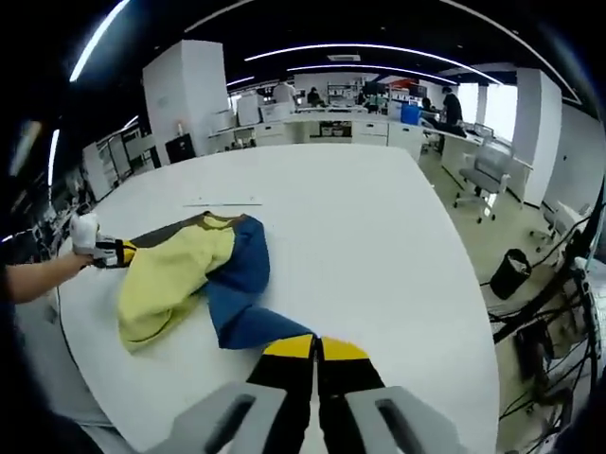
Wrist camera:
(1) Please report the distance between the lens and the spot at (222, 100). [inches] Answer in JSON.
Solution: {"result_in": 92.6}
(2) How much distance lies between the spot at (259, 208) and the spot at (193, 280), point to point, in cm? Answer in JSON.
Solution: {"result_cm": 24.4}
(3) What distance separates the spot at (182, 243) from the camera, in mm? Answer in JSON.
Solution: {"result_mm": 319}
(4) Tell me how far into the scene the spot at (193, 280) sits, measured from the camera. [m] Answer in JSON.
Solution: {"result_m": 0.265}
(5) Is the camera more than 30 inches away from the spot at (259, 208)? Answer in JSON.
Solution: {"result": false}
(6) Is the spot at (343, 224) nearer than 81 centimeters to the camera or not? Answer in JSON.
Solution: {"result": true}
